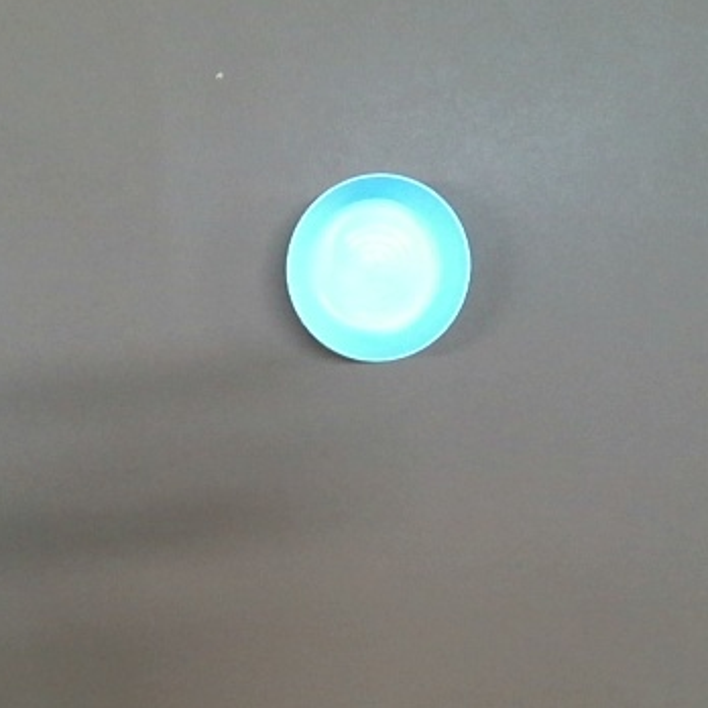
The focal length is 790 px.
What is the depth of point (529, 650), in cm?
61.9
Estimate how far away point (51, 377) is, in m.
0.579
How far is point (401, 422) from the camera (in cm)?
57.8
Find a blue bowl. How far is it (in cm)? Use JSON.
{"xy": [379, 263], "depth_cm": 54.7}
